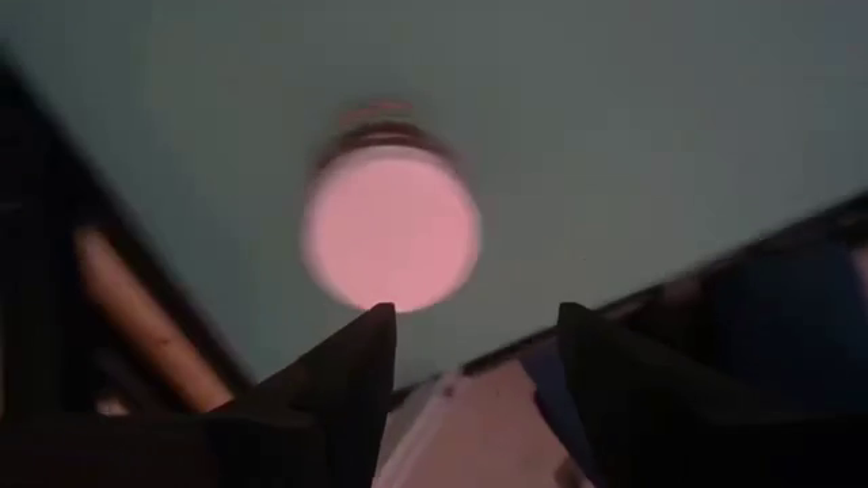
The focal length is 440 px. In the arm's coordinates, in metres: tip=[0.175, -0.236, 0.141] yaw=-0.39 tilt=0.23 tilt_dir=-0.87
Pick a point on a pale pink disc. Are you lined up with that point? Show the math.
Pale pink disc: pixel (389, 236)
Going straight down, the gripper lands at: (453, 272)
Gap right in the picture ≈ -0.019 m
Gap up in the picture ≈ 0.014 m
Picture right, in the arm's axes = (cos(yaw), sin(yaw)) = (cos(-0.39), sin(-0.39)) = (0.925, -0.380)
Picture up, in the arm's axes = (-sin(yaw), cos(yaw)) = (0.380, 0.925)
Move = gap right · picture right + gap up · picture up = -0.019 · (0.925, -0.380) + 0.014 · (0.380, 0.925) = (-0.012, 0.020) m
Target = tip + move = (0.175, -0.236) + (-0.012, 0.020) = (0.163, -0.216) m
Distance to move = √((-0.012)² + 0.020²) = 0.023 m
Lined up (within 0.02 m)? 0.023 ≥ 0.02, so no
